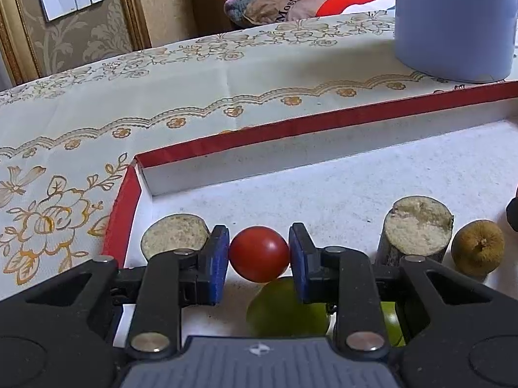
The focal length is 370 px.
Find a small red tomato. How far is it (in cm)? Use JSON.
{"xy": [259, 252], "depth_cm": 13.5}
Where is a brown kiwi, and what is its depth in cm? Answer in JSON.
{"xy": [478, 245], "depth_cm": 14.6}
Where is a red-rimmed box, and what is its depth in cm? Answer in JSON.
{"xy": [311, 119], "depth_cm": 23.5}
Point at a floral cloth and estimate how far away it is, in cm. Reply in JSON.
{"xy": [16, 202], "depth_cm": 25.3}
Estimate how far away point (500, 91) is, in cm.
24.6
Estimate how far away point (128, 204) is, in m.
0.197
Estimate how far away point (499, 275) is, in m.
0.152
